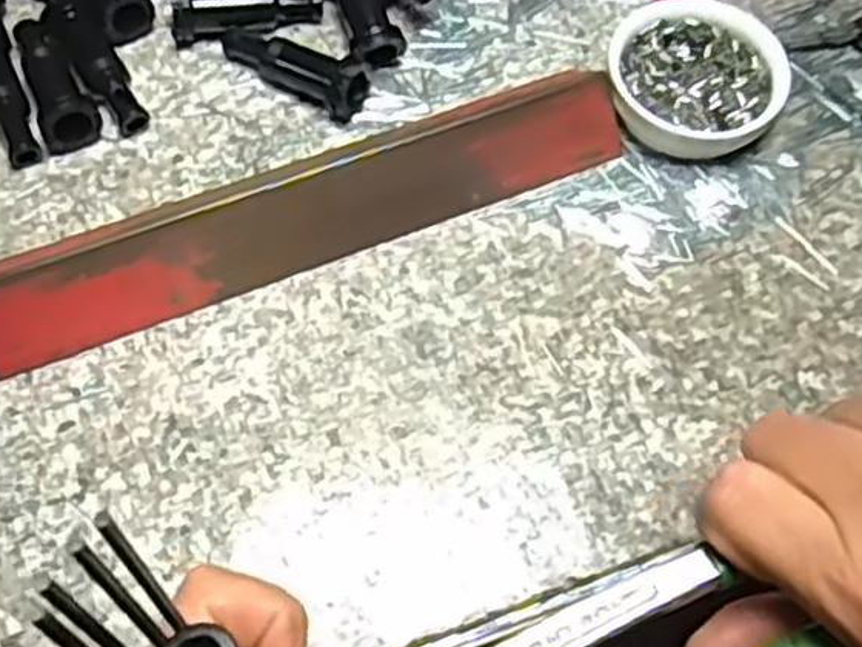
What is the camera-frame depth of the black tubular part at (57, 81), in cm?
42.3
